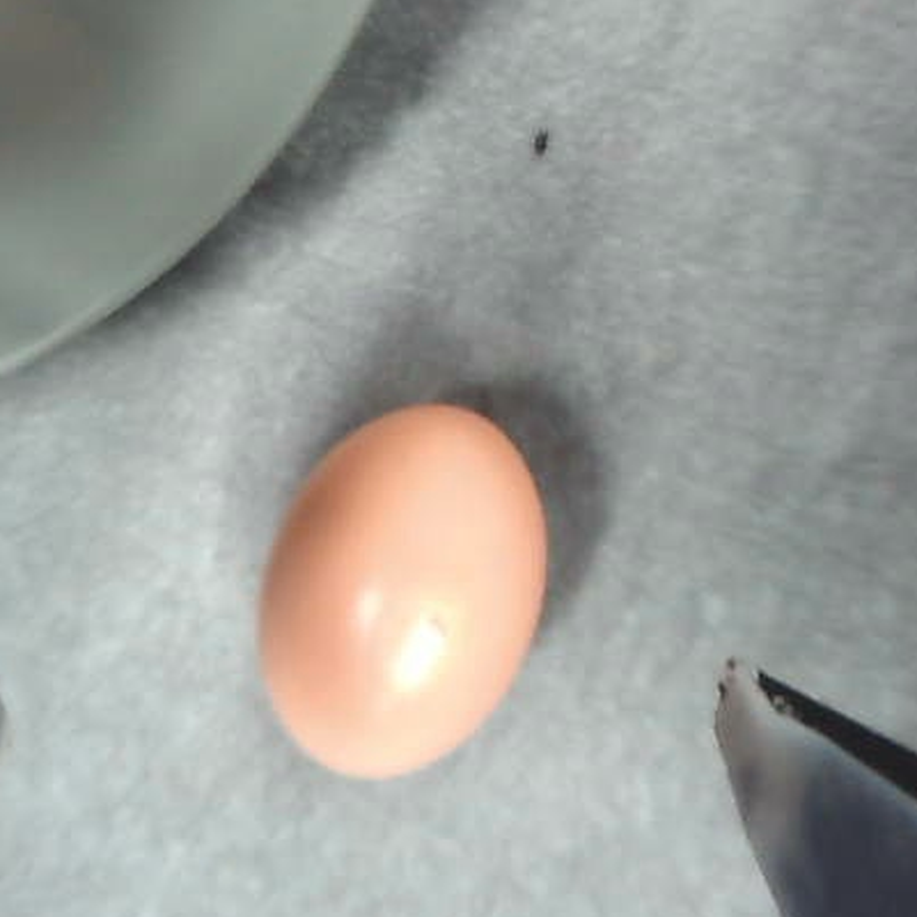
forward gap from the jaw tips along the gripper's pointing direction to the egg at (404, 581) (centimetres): 1.9
